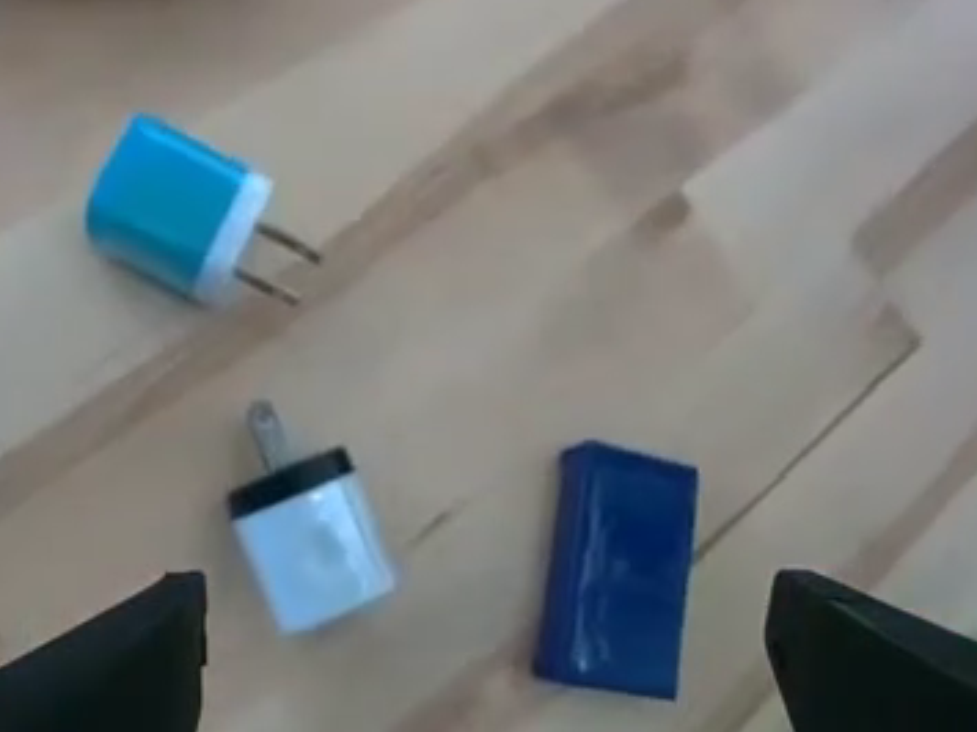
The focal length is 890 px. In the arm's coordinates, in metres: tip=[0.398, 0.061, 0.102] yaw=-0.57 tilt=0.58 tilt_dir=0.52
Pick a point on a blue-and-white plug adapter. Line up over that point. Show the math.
Blue-and-white plug adapter: pixel (177, 196)
Going straight down, the gripper lands at: (345, 600)
Error right in the picture ≈ -0.039 m
Error up in the picture ≈ 0.087 m
Picture right, in the arm's axes = (cos(yaw), sin(yaw)) = (cos(-0.57), sin(-0.57)) = (0.842, -0.540)
Picture up, in the arm's axes = (-sin(yaw), cos(yaw)) = (0.540, 0.842)
Move = error right × picture right + error up × picture up = -0.039 × (0.842, -0.540) + 0.087 × (0.540, 0.842) = (0.014, 0.094) m
Target = tip + move = (0.398, 0.061) + (0.014, 0.094) = (0.412, 0.155) m
Distance to move = √(0.014² + 0.094²) = 0.095 m
Lined up before moving (within 0.02 m)? 0.095 ≥ 0.02, so no
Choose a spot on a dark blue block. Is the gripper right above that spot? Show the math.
Dark blue block: pixel (631, 493)
Going straight down, the gripper lands at: (345, 600)
Error right in the picture ≈ 0.078 m
Error up in the picture ≈ 0.027 m
Picture right, in the arm's axes = (cos(yaw), sin(yaw)) = (cos(-0.57), sin(-0.57)) = (0.842, -0.540)
Picture up, in the arm's axes = (-sin(yaw), cos(yaw)) = (0.540, 0.842)
Move = error right × picture right + error up × picture up = 0.078 × (0.842, -0.540) + 0.027 × (0.540, 0.842) = (0.080, -0.019) m
Target = tip + move = (0.398, 0.061) + (0.080, -0.019) = (0.478, 0.042) m
Distance to move = √(0.080² + (-0.019)²) = 0.082 m
Lined up (within 0.02 m)? 0.082 ≥ 0.02, so no
